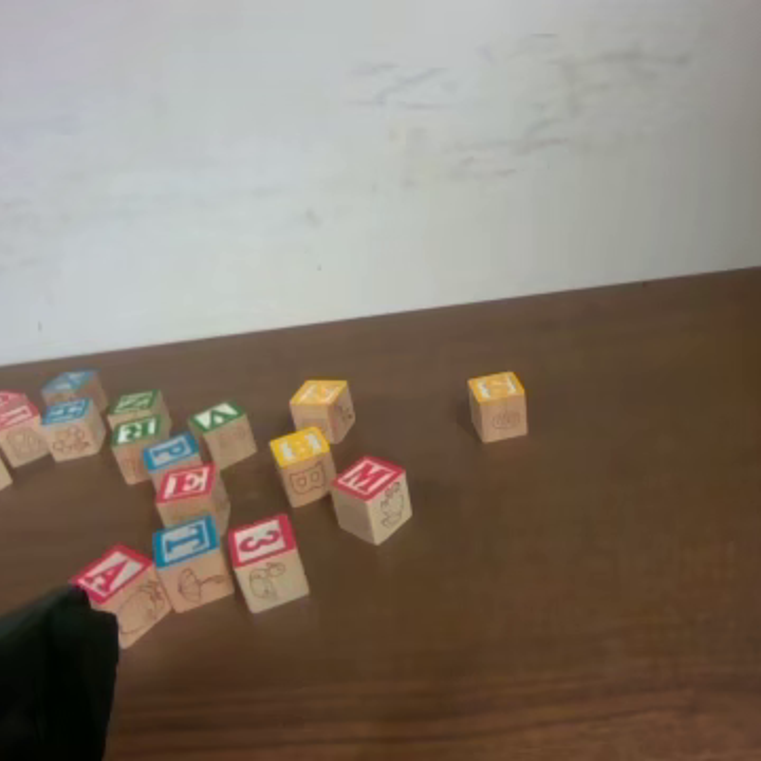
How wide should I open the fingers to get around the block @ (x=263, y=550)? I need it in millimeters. 31 mm
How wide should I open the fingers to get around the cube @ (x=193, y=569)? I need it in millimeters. 31 mm
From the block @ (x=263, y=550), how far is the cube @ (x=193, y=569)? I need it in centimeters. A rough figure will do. 4 cm
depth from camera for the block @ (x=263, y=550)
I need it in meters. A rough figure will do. 0.33 m
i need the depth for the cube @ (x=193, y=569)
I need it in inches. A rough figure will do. 13 in
